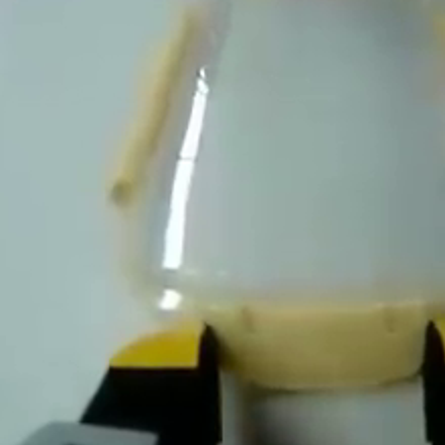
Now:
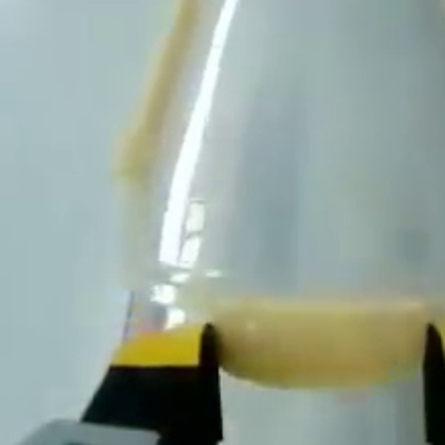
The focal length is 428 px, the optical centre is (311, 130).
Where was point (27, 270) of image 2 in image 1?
out of view
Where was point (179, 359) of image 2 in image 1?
on the gripper
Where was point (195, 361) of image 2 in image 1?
on the gripper
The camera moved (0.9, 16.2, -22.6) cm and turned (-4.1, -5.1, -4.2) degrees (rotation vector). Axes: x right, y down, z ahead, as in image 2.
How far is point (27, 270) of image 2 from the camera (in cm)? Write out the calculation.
Match in image 1: out of view, so can't triangulate
Depth ~ 20.9 cm
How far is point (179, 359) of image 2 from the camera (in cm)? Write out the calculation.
Match in image 1: it moves with the camera, so can't triangulate
Depth ~ 8.7 cm
